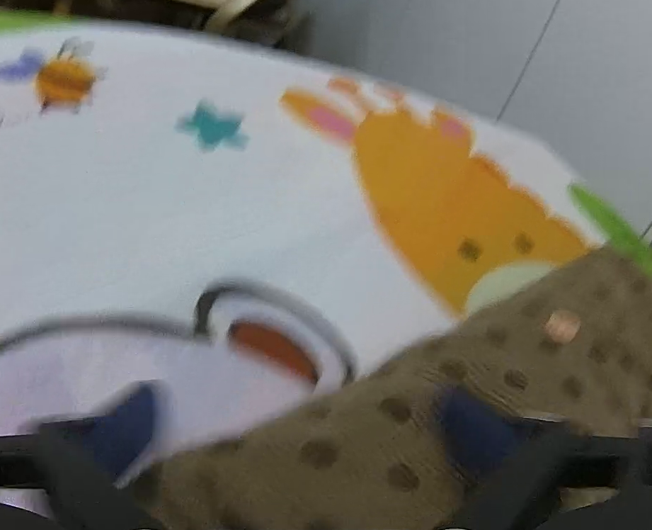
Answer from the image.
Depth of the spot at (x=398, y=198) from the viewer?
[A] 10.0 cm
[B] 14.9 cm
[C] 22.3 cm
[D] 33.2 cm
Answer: D
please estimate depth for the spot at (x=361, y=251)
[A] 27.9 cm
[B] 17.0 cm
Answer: A
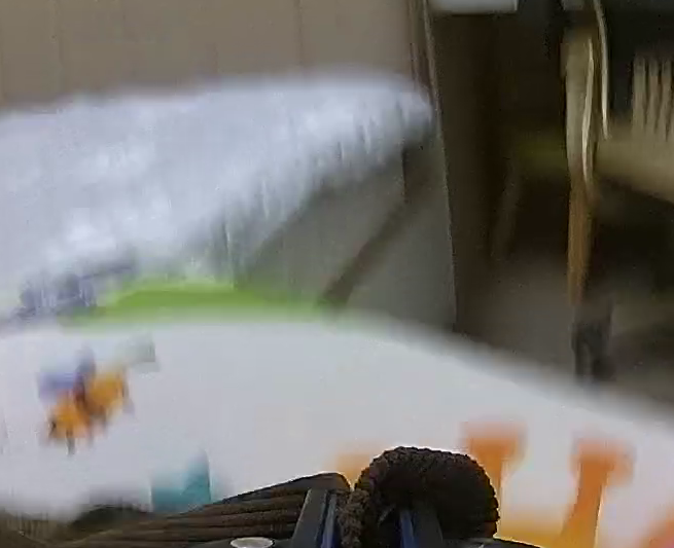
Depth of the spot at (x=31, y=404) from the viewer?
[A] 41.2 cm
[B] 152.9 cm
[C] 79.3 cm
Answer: A
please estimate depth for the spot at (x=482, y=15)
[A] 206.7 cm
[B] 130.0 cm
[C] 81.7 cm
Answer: B
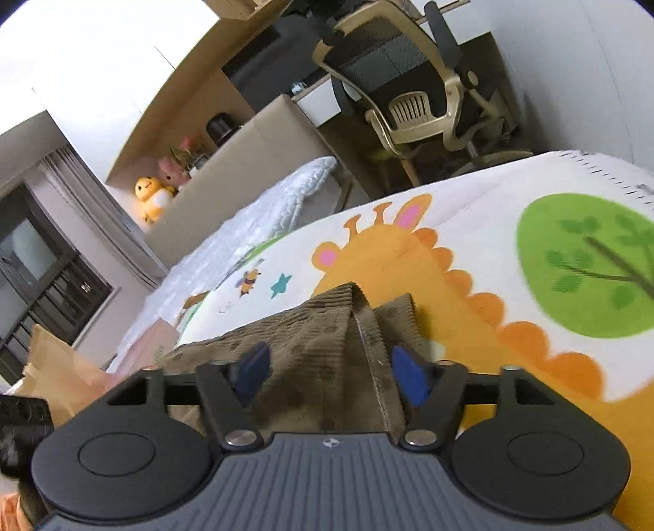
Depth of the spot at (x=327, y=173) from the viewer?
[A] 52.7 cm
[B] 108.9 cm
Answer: B
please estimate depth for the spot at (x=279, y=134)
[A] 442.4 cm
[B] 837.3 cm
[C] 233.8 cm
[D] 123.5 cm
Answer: D
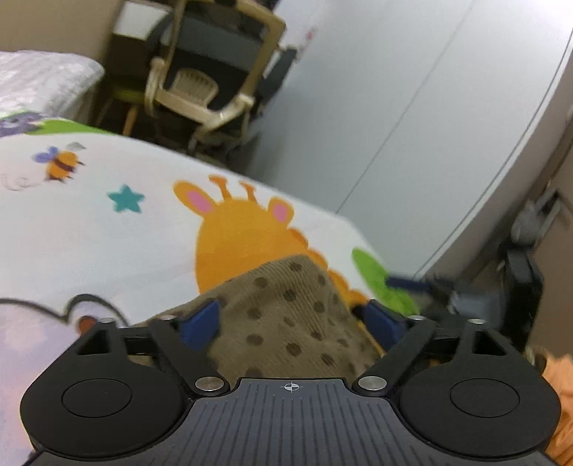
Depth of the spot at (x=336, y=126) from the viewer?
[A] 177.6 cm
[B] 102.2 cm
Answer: B
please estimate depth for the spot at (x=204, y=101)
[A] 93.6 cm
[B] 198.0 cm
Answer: A
